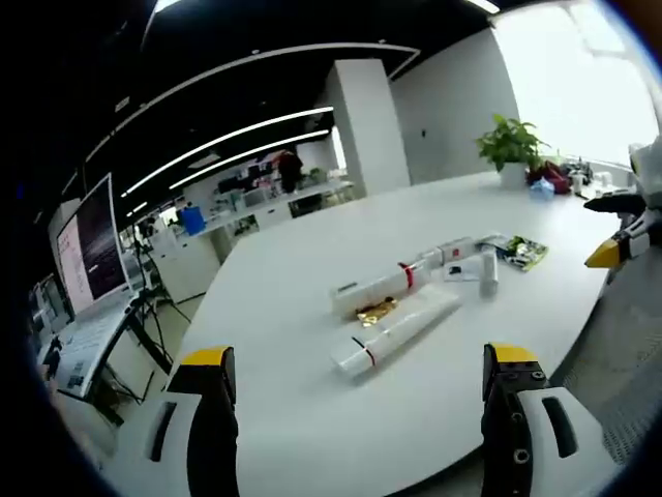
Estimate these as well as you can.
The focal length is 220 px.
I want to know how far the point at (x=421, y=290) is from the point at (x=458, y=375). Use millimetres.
The distance is about 144 mm.

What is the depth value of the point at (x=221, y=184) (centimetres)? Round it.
439 cm, roughly.

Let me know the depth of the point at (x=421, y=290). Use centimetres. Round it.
The camera is 31 cm from the point at (x=421, y=290).

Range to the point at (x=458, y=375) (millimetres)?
184 mm.

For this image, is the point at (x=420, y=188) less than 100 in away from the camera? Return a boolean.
True

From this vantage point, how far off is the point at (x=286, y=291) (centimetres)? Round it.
It's about 44 cm away.

